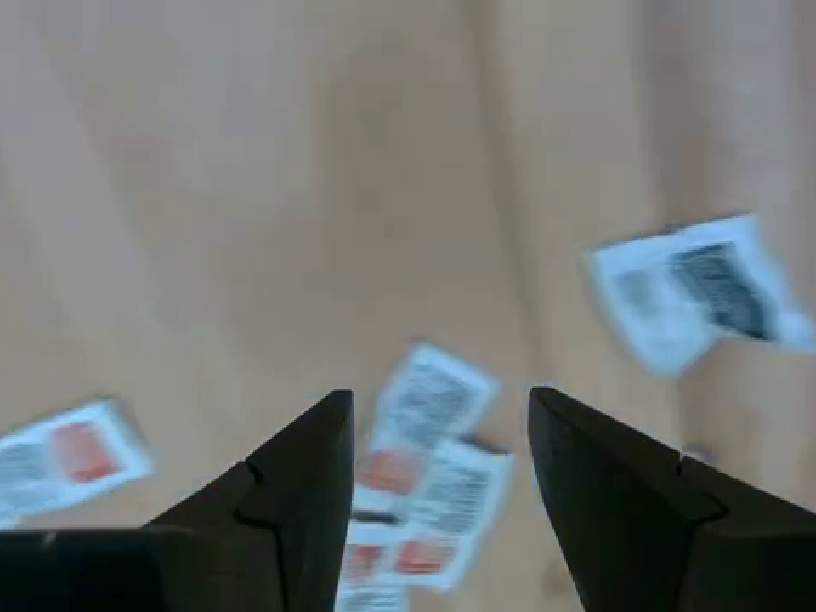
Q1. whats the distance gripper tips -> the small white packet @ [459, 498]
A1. About 0.093 meters

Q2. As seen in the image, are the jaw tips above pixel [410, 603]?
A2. Yes

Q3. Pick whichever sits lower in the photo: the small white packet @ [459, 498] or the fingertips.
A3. The small white packet @ [459, 498]

